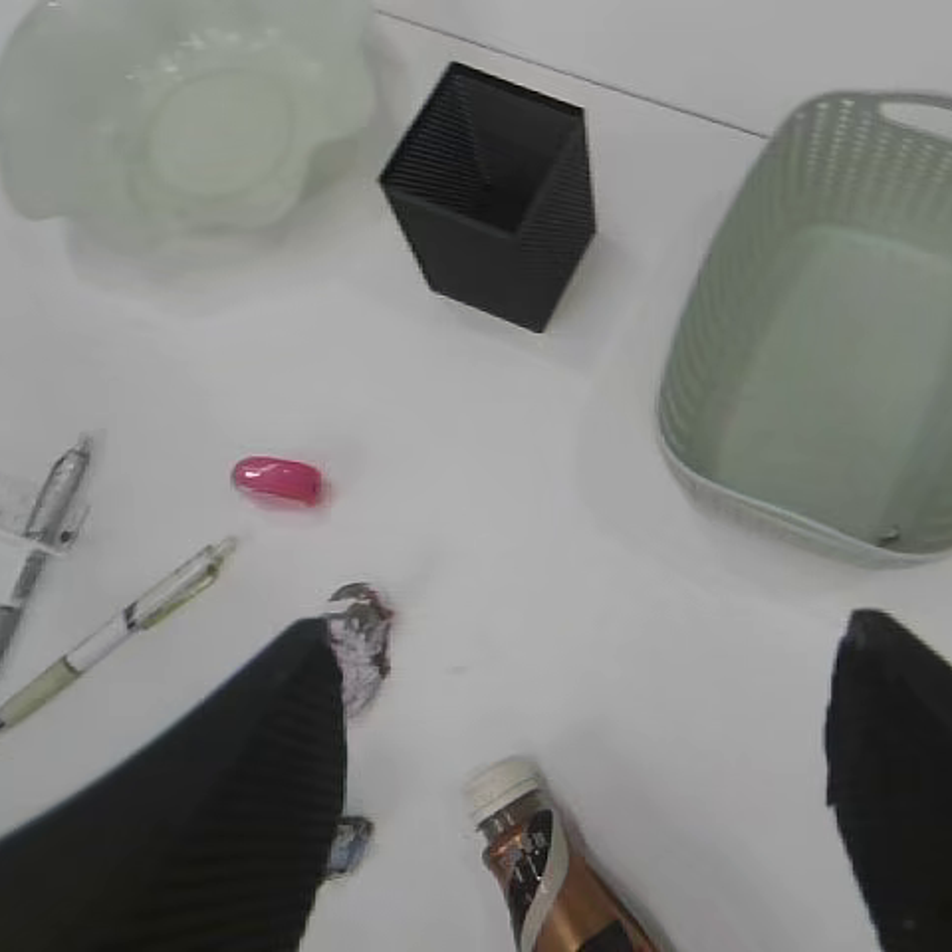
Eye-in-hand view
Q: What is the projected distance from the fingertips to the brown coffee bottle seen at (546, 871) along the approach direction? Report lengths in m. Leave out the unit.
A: 0.195
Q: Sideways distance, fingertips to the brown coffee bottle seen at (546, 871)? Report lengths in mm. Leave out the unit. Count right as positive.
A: -11
